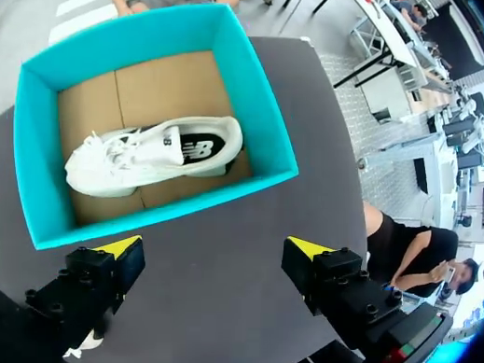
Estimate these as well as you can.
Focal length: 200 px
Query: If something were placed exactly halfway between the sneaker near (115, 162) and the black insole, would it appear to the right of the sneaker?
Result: Yes
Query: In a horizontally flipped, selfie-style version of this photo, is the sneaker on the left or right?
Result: Right
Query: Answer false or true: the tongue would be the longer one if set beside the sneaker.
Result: False
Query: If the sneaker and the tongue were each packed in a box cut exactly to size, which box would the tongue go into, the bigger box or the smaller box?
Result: The smaller box
